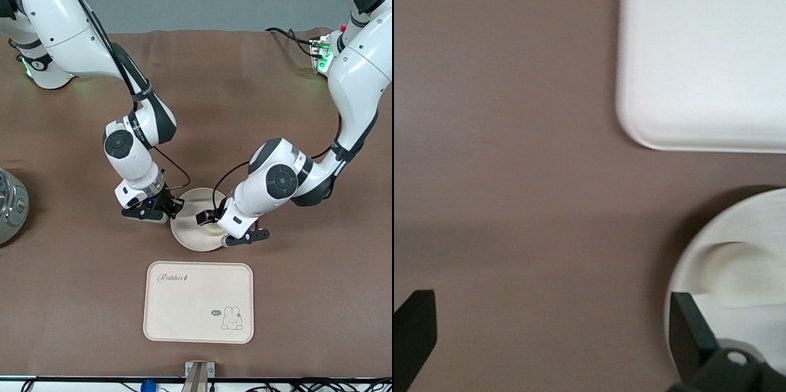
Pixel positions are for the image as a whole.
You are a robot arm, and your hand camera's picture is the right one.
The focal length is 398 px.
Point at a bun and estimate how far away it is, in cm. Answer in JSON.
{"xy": [748, 275], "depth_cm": 32.3}
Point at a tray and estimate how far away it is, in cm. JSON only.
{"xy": [759, 38], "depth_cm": 30.6}
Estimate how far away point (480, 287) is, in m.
0.315
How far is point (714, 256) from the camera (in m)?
0.325
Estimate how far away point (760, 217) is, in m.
0.321
